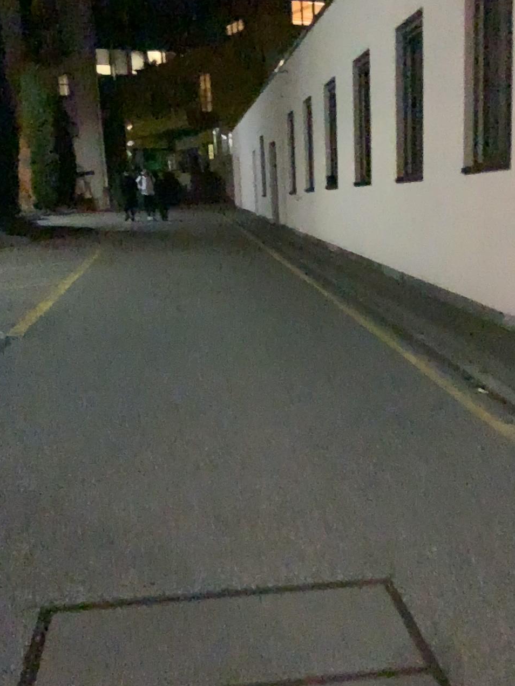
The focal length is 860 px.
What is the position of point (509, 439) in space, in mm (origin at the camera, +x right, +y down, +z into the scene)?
(1333, 513, 4476)

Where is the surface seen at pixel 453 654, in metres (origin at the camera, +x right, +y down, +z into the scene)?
(0.58, 0.92, 2.47)

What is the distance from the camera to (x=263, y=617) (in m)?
2.72

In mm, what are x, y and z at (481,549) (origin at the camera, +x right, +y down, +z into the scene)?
(844, 777, 3172)

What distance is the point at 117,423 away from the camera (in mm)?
4888

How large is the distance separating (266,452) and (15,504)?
127cm

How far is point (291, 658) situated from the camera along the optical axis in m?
2.48

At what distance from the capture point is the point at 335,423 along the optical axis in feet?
15.7

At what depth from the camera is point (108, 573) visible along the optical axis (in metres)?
3.07

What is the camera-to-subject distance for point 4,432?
4.78 metres

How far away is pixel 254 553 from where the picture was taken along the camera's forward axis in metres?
3.21

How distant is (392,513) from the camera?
140 inches

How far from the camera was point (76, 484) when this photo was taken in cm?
396
